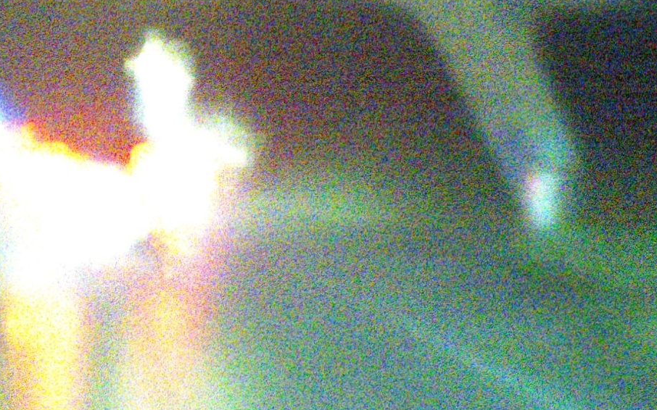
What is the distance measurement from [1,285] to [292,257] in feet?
18.5

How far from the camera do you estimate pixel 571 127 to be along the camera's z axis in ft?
173

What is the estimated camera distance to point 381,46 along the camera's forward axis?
154 feet

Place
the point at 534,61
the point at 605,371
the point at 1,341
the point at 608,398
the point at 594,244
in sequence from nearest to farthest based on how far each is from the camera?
the point at 608,398, the point at 605,371, the point at 594,244, the point at 1,341, the point at 534,61

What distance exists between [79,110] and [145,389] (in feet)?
18.0

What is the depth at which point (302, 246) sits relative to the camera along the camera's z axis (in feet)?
154

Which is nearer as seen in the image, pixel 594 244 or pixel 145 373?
pixel 594 244

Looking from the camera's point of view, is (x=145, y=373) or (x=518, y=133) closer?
(x=145, y=373)

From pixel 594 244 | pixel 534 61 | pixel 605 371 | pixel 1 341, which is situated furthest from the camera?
pixel 534 61

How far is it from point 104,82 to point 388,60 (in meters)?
5.34

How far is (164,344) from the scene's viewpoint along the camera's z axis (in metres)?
46.8

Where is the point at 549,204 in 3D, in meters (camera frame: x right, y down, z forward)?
(4.10, 0.00, 46.40)

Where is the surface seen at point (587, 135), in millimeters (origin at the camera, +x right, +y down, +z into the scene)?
(5466, -1474, 52605)

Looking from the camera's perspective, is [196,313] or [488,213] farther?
[488,213]

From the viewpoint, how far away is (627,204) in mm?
39836

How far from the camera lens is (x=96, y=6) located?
4606 cm

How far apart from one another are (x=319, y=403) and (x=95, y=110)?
280 inches

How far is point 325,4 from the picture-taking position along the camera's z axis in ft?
153

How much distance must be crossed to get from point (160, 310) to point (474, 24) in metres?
10.5

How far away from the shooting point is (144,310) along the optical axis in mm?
46421

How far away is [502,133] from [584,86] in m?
2.15

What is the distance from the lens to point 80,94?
46.1 meters

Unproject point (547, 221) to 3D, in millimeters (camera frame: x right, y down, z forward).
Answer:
(4335, 321, 49467)
